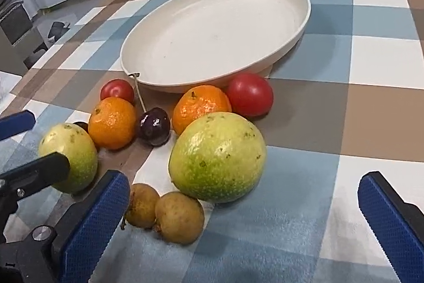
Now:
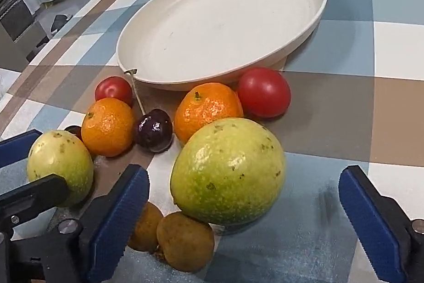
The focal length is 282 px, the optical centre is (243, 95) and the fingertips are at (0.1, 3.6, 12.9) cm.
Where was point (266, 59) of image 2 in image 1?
[254, 66]
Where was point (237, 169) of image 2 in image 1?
[224, 150]
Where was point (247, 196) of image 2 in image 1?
[232, 174]
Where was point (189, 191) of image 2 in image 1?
[185, 168]
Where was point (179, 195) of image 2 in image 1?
[176, 172]
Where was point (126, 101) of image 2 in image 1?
[129, 100]
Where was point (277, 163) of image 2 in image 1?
[258, 148]
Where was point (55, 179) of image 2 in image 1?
[58, 157]
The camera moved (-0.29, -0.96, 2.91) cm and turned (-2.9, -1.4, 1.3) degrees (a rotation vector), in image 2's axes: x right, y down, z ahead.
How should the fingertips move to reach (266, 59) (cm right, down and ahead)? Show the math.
Same point in image 1: (254, 66)
Lens distortion: small
Without the rotation = (254, 66) rotated by (2.9, 1.4, -1.3) degrees = (260, 51)
Parallax in y = 51 - 59 = -8 px, too small to triangulate
Depth ~ 19.1 cm
Right of the camera = (x - centre x) * depth / focal length = (266 - 243) * 19.1 / 282 = 1.6 cm
Down from the camera = (y - centre y) * depth / focal length = (59 - 95) * 19.1 / 282 = -2.4 cm
From the fingertips = (right, down, depth) - fingertips = (1.6, -2.4, 19.1) - (0.1, 3.6, 12.9) = (1.5, -6.0, 6.2) cm
Would closing now pinch that exact spot? no
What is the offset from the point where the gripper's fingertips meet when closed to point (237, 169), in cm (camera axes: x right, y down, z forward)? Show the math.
Same point in image 1: (224, 150)
Lens distortion: small
Without the rotation = (224, 150) rotated by (2.9, 1.4, -1.3) degrees = (232, 136)
Parallax in y = 136 - 169 = -33 px
Pixels from centre = 136 - 95 = 41 px
Depth = (focal length * move down - pixels from centre * move ahead) / parallax = (282 * (-0.96) - 41 * 2.91) / (-33) = (-270.72 - 119.31) / (-33) = -390.03 / (-33) = 11.8 cm
Right of the camera = (x - centre x) * depth / focal length = (237 - 243) * 11.8 / 282 = -0.3 cm
Down from the camera = (y - centre y) * depth / focal length = (169 - 95) * 11.8 / 282 = 3.1 cm
From the fingertips = (right, down, depth) - fingertips = (-0.3, 3.1, 11.8) - (0.1, 3.6, 12.9) = (-0.4, -0.5, -1.1) cm
Would closing now pinch that exact spot? yes
